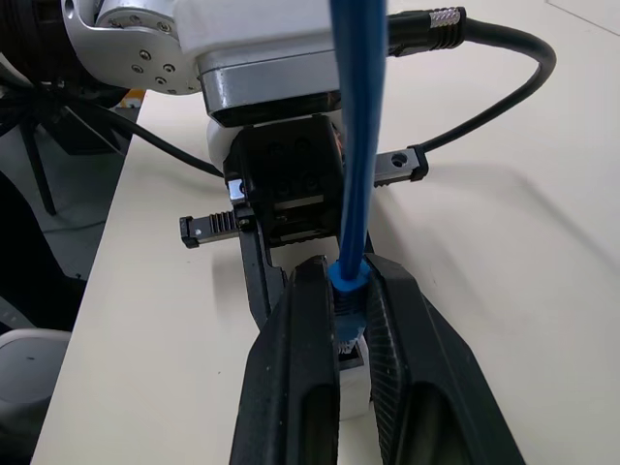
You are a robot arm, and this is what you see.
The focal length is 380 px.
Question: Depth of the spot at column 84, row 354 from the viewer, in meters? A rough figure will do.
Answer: 0.18 metres

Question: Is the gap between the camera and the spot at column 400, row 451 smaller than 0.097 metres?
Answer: yes

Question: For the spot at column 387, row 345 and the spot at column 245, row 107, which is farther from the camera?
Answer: the spot at column 245, row 107

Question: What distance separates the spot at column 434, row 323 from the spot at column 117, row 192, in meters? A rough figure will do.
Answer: 0.23 metres

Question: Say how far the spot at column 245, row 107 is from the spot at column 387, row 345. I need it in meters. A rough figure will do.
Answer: 0.07 metres

